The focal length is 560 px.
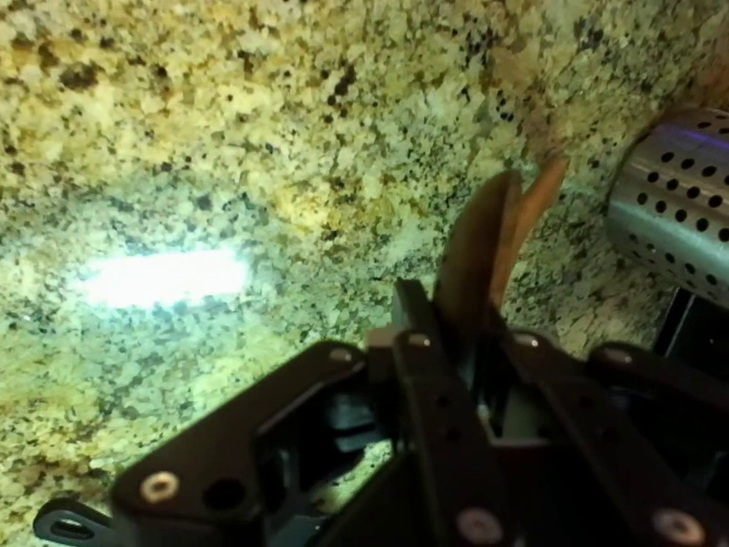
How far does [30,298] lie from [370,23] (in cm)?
22.2

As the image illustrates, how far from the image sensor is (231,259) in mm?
313

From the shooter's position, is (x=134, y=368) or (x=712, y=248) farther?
(x=712, y=248)

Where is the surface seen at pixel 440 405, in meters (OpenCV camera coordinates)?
(0.013, 0.022, 0.095)

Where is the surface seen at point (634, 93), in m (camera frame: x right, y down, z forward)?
(0.179, -0.120, 0.379)

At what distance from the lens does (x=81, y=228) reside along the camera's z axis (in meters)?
0.271

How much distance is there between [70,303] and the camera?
0.286 meters

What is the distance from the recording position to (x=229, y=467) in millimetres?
85

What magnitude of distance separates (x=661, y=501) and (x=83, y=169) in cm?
26.5

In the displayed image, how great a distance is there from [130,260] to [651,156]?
1.108 ft

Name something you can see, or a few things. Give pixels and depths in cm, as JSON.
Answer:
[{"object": "perforated steel holder", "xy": [727, 221], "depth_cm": 33.7}, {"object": "speckled table", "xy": [156, 151], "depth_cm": 27.0}]

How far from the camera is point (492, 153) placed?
0.354 m

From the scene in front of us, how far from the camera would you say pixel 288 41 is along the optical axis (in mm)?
271

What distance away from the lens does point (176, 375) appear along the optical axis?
0.332 meters

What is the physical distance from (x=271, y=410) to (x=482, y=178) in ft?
0.946

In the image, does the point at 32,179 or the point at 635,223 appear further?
the point at 635,223

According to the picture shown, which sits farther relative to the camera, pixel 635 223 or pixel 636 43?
pixel 635 223

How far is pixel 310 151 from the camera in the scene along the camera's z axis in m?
0.303
